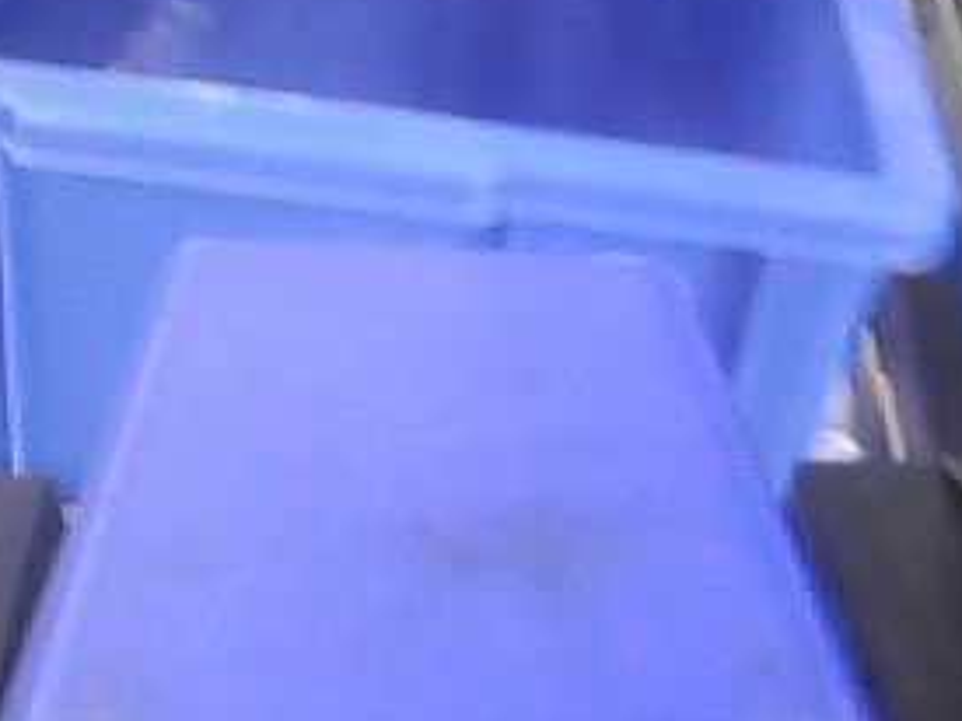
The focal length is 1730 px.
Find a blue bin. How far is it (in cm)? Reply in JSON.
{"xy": [435, 687], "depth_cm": 7.8}
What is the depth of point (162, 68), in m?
0.754
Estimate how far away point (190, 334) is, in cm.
10.6
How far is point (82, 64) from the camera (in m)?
0.751
